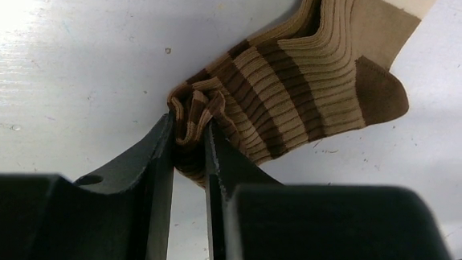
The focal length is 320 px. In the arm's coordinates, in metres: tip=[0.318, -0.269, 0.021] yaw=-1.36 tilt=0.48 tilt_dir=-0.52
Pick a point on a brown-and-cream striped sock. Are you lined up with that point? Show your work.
Brown-and-cream striped sock: pixel (284, 91)
Spot straight below the gripper: (191, 122)
Offset right in the image ≈ 0.050 m
Offset up in the image ≈ 0.007 m
Image right, in the arm's axes = (cos(yaw), sin(yaw)) = (cos(-1.36), sin(-1.36)) = (0.209, -0.978)
Image up, in the arm's axes = (-sin(yaw), cos(yaw)) = (0.978, 0.209)
Move = offset right × image right + offset up × image up = 0.050 × (0.209, -0.978) + 0.007 × (0.978, 0.209) = (0.017, -0.047) m
Target = tip + move = (0.318, -0.269) + (0.017, -0.047) = (0.335, -0.316) m
Distance to move = √(0.017² + (-0.047)²) = 0.050 m
Lined up (within 0.02 m)? 0.050 ≥ 0.02, so no
